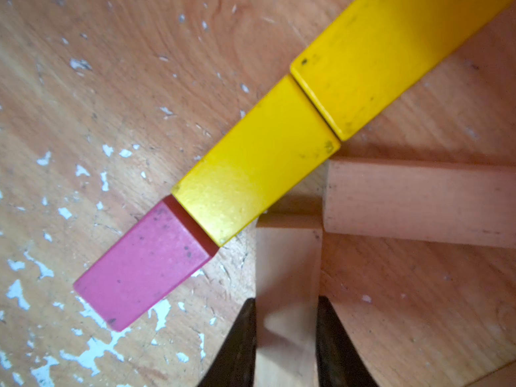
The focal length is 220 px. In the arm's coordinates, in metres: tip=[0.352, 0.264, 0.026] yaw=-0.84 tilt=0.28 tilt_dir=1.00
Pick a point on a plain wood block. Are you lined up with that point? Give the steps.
Plain wood block: pixel (288, 261)
Going straight down, the gripper lands at: (289, 310)
Error right in the image ≈ -0.001 m
Error up in the image ≈ 0.025 m
Image right, in the arm's axes = (cos(yaw), sin(yaw)) = (cos(-0.84), sin(-0.84)) = (0.667, -0.745)
Image up, in the arm's axes = (-sin(yaw), cos(yaw)) = (0.745, 0.667)
Move = error right * image right + error up * image up = -0.001 * (0.667, -0.745) + 0.025 * (0.745, 0.667) = (0.018, 0.017) m
Goal = tip + move = (0.352, 0.264) + (0.018, 0.017) = (0.370, 0.281) m
Distance to move = sqrt(0.018^2 + 0.017^2) = 0.025 m
Lined up (within 0.02 m)? 0.025 >= 0.02, so no
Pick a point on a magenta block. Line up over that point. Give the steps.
Magenta block: pixel (140, 268)
Going straight down, the gripper lands at: (289, 310)
Error right in the image ≈ -0.060 m
Error up in the image ≈ 0.019 m
Image right, in the arm's axes = (cos(yaw), sin(yaw)) = (cos(-0.84), sin(-0.84)) = (0.667, -0.745)
Image up, in the arm's axes = (-sin(yaw), cos(yaw)) = (0.745, 0.667)
Move = error right * image right + error up * image up = -0.060 * (0.667, -0.745) + 0.019 * (0.745, 0.667) = (-0.026, 0.057) m
Goal = tip + move = (0.352, 0.264) + (-0.026, 0.057) = (0.326, 0.321) m
Distance to move = sqrt((-0.026)^2 + 0.057^2) = 0.063 m
Already lined up (within 0.02 m)? 0.063 >= 0.02, so no
